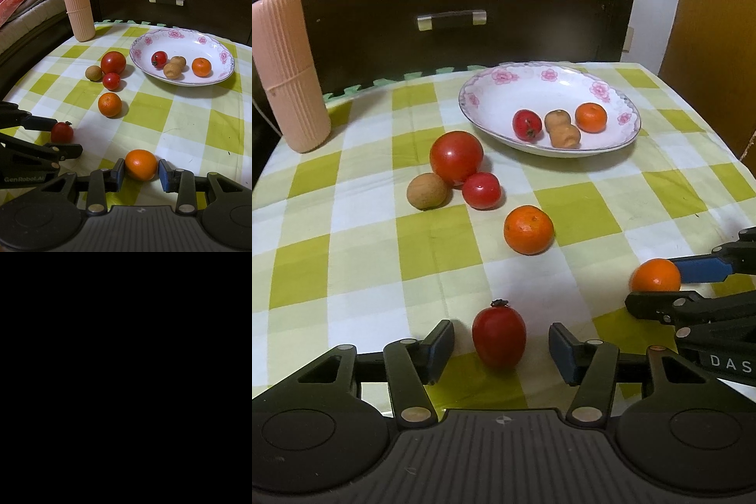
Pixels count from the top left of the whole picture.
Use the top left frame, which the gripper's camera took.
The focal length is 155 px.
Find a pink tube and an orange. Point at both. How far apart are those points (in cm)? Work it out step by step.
Pink tube: pixel (79, 10), depth ≈ 25.9 cm
Orange: pixel (140, 165), depth ≈ 13.0 cm
Offset across the image ≈ 33.2 cm
Depth offset = 25.9 - 13.0 = 12.9 cm
Straight-line distance = √(offset across the image² + depth offset²) = √(33.2² + 12.9²) = 35.6 cm
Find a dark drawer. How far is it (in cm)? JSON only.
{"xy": [191, 6], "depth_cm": 28.3}
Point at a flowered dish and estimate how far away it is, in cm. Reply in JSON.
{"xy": [212, 39], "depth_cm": 25.3}
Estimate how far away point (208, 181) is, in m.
0.084
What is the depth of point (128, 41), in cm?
31.8
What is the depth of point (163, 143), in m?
0.186
